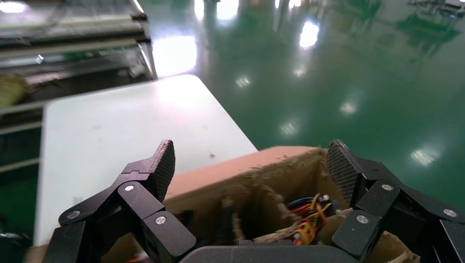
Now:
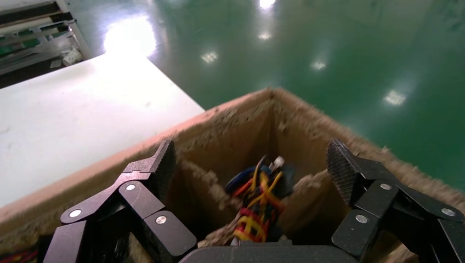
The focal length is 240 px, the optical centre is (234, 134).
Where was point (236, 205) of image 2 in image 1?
[294, 217]
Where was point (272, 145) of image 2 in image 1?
[313, 184]
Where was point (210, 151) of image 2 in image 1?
[277, 181]
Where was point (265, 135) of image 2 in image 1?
[310, 176]
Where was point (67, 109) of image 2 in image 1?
[141, 120]
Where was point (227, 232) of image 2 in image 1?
[291, 232]
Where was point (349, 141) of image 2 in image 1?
hidden
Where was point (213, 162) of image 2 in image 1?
[276, 188]
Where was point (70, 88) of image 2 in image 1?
[144, 102]
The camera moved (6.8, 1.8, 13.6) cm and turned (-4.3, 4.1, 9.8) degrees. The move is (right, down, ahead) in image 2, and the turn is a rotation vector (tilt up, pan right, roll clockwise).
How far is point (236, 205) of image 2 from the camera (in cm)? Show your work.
In image 1: (294, 217)
Lens distortion: small
With the camera's turn undone = (294, 217) rotated by (4.3, -4.1, -9.8) degrees = (286, 187)
Parallax in x = 286 - 236 = 50 px
Pixels from centre = 286 - 234 = 52 px
Depth = (focal length * move right - pixels from centre * move ahead) / parallax = (240 * 6.8 - 52 * 13.6) / 50 = (1632 - 707.2) / 50 = 924.8 / 50 = 18.5 cm
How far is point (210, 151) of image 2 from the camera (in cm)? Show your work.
In image 1: (277, 181)
Lens distortion: small
With the camera's turn undone = (277, 181) rotated by (4.3, -4.1, -9.8) degrees = (265, 156)
Parallax in x = 265 - 210 = 55 px
Pixels from centre = 265 - 234 = 31 px
Depth = (focal length * move right - pixels from centre * move ahead) / parallax = (240 * 6.8 - 31 * 13.6) / 55 = (1632 - 421.6) / 55 = 1210.4 / 55 = 22.0 cm
